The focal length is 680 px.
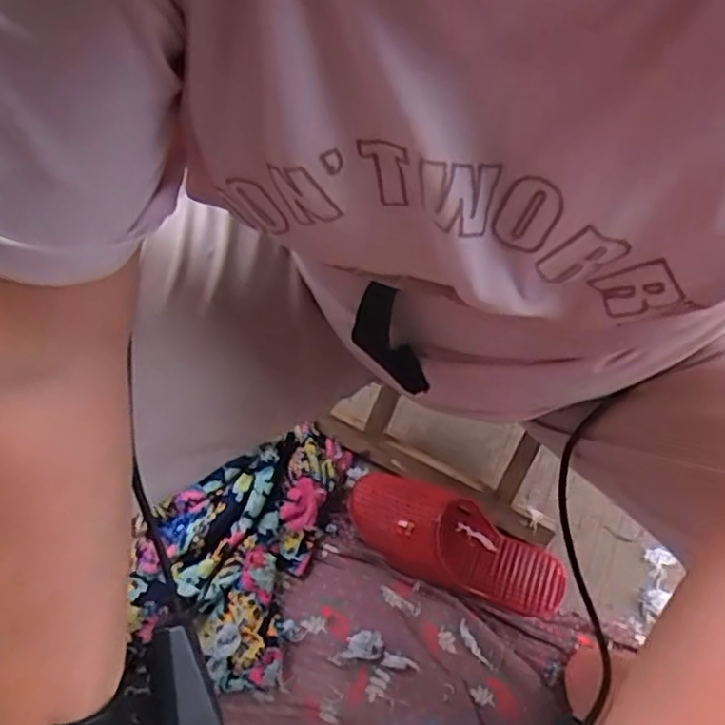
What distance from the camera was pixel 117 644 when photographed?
1.085 ft

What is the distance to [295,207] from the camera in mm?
280

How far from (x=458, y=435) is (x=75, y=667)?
55.8 centimetres

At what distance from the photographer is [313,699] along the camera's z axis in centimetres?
66.7

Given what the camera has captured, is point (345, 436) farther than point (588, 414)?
Yes

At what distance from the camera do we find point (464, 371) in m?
0.401

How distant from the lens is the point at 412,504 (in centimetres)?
70.0

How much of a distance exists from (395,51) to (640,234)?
105mm

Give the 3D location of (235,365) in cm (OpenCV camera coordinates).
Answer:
(-7.7, 0.2, 41.4)

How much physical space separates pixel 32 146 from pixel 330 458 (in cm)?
55.8

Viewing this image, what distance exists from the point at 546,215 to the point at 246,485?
0.533 m

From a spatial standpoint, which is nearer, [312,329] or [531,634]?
[312,329]

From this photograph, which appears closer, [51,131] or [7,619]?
[51,131]

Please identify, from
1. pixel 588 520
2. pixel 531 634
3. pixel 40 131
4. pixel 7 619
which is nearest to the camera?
pixel 40 131

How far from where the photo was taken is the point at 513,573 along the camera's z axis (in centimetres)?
71.0

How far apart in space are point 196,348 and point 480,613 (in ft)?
1.508

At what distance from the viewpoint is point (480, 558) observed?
0.717 meters

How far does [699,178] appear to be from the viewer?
217 millimetres

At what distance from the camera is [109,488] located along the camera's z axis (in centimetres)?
31.7

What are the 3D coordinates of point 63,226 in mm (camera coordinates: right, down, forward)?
(-113, -51, 258)

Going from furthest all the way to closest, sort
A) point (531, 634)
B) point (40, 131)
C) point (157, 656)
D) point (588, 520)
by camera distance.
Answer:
point (588, 520) → point (531, 634) → point (157, 656) → point (40, 131)

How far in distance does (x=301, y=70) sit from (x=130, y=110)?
2.55 inches

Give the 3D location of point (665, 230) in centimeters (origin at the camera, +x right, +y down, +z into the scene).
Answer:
(10.4, -4.5, 23.4)
